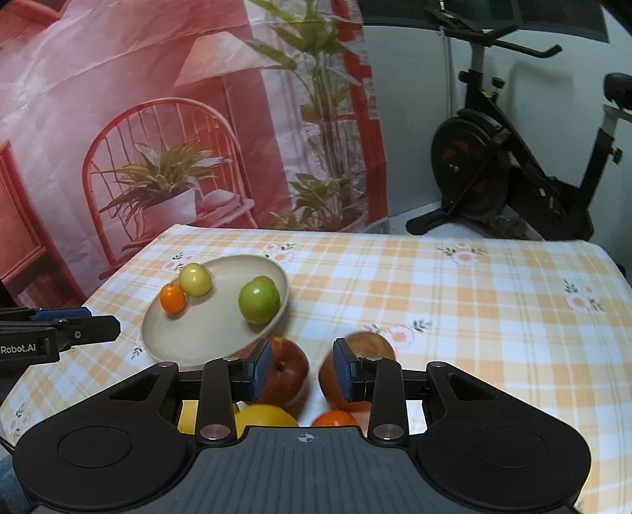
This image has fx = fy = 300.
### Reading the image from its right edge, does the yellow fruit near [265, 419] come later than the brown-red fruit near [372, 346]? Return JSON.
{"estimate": "yes"}

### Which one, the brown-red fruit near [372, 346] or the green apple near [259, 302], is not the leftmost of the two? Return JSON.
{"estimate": "the brown-red fruit"}

